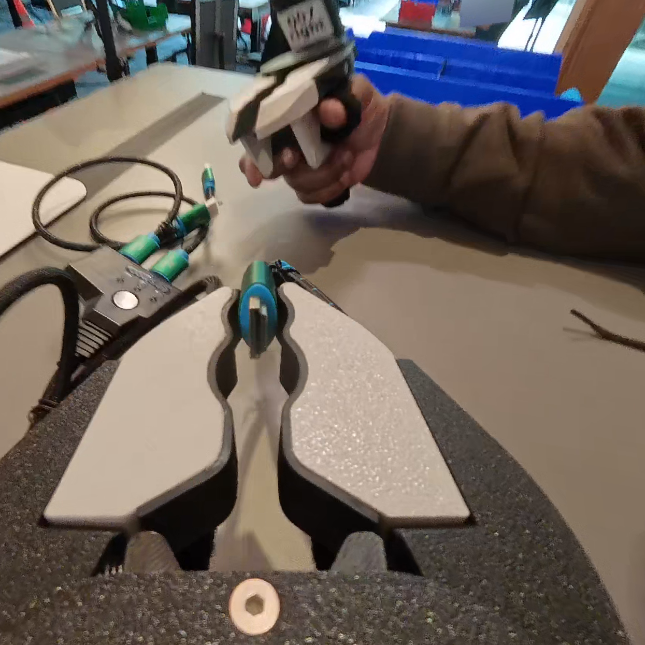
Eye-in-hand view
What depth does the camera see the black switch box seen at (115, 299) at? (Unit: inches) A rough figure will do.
10 inches

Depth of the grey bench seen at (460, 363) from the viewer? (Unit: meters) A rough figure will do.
0.31 meters

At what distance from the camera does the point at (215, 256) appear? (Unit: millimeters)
349 millimeters

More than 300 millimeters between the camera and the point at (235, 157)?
Yes

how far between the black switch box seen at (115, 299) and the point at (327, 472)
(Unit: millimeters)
228 millimeters

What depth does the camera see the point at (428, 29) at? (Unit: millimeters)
3223 millimeters

